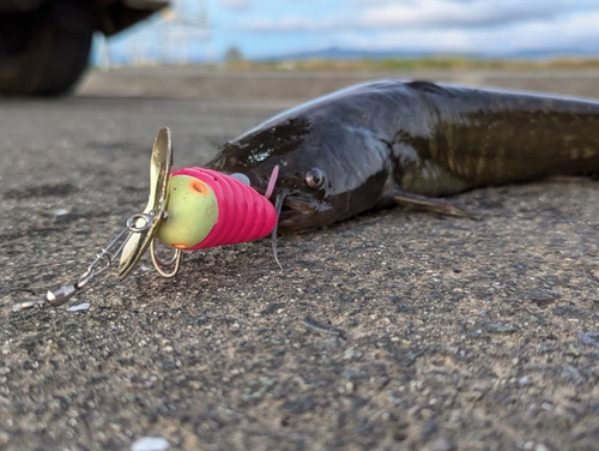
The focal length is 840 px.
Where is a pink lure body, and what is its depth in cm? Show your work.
Location: (234, 210)
Edge pixels: (185, 168), (262, 236)
Apparent span = √((262 − 185)² + (236 − 168)²) = 103 px
Real span ≈ 3.8 cm
Depth = focal length × real span ÷ apparent span = 840 × 3.8 ÷ 103 = 31.0 cm
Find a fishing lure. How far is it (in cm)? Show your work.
Location: (180, 221)
Edge pixels: (10, 307), (276, 173)
Apparent span = √((276 − 10)² + (307 − 173)²) = 298 px
Real span ≈ 10.3 cm
Depth = focal length × real span ÷ apparent span = 840 × 10.3 ÷ 298 = 29.0 cm
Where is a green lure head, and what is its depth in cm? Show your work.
Location: (188, 212)
Edge pixels: (179, 247), (197, 179)
Apparent span = √((197 − 179)² + (247 − 179)²) = 70 px
Real span ≈ 2.4 cm
Depth = focal length × real span ÷ apparent span = 840 × 2.4 ÷ 70 = 28.8 cm
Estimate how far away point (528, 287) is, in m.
0.306
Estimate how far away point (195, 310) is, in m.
0.288
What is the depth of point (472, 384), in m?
0.246
